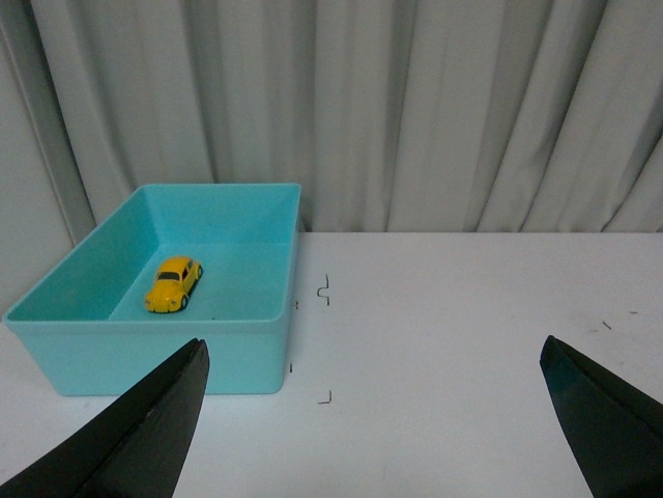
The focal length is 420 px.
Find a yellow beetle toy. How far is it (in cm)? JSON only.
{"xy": [172, 285], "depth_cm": 49.8}
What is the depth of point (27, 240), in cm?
54.6
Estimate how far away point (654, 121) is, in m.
0.575
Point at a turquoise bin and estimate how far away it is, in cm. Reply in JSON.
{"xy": [269, 342], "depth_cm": 35.5}
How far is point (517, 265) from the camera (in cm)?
63.8
